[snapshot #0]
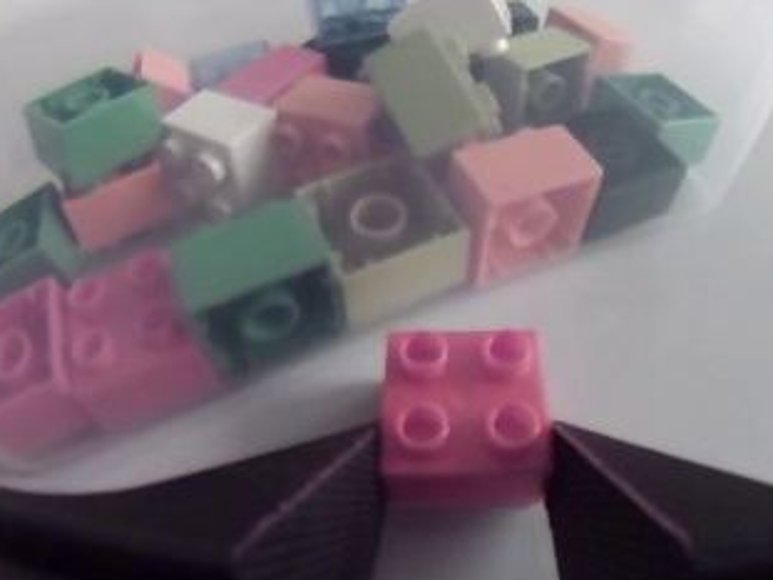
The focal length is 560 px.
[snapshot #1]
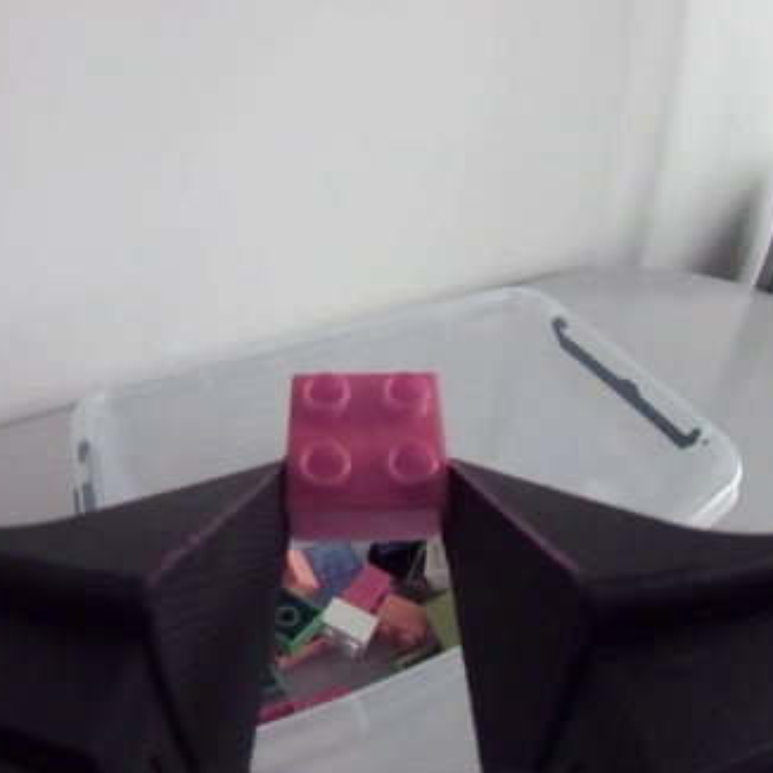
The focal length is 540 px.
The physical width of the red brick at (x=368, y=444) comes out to 3.1cm.
